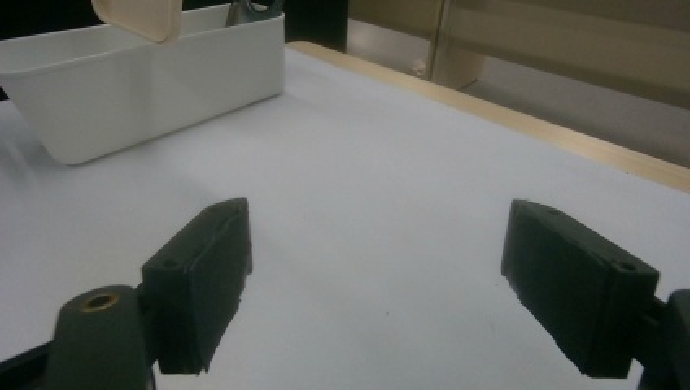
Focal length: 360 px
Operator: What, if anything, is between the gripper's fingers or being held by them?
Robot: The gripper isn't holding anything; only the bare white surface shows between its fingers.
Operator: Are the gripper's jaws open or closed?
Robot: Open, spread wide apart
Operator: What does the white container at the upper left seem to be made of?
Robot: Smooth plastic
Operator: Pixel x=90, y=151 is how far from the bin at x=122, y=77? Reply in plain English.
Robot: A string stretched from the bin at x=122, y=77 to pixel x=90, y=151 would measure 78 millimetres.
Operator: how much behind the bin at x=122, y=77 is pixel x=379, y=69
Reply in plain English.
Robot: The additional distance from the camera to pixel x=379, y=69, beyond the bin at x=122, y=77, is 270 millimetres.
